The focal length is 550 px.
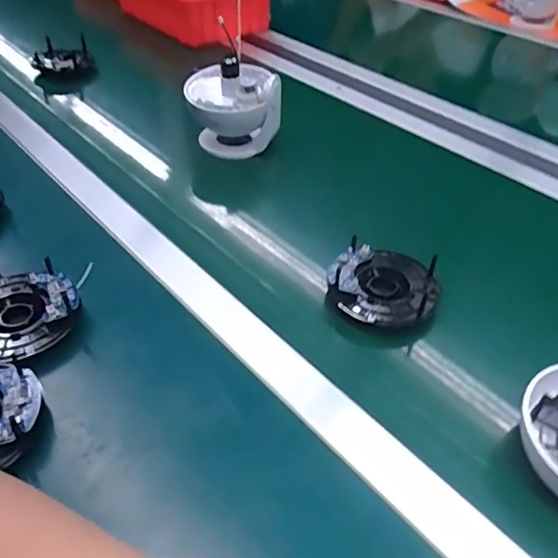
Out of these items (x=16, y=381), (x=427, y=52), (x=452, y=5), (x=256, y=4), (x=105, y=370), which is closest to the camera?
(x=16, y=381)

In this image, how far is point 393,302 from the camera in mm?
493

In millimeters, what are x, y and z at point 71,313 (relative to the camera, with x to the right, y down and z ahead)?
(-175, 29, 461)

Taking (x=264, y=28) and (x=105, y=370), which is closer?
(x=105, y=370)

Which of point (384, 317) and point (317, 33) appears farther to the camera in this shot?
point (317, 33)

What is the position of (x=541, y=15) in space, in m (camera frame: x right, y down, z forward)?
(0.532, -0.534, 1.108)

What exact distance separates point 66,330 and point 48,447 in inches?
4.30

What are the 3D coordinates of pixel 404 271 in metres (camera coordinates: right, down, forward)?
(0.119, -0.007, 0.521)

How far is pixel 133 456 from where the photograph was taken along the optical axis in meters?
0.391

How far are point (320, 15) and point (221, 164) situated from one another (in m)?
1.078

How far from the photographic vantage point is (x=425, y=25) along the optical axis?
1.517 metres

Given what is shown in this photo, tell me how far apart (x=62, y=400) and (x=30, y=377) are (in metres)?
0.029

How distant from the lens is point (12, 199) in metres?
0.591

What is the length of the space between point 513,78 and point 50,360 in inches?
45.75

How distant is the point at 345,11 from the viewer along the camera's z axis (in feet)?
5.207

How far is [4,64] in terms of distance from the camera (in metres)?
1.074

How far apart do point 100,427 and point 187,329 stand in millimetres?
99

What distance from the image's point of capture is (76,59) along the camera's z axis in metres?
0.836

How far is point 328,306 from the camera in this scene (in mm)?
512

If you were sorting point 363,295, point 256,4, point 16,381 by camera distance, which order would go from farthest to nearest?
point 256,4, point 363,295, point 16,381

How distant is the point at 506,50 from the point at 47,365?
3.789 ft

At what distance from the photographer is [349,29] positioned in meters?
1.633

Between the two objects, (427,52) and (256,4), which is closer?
(256,4)
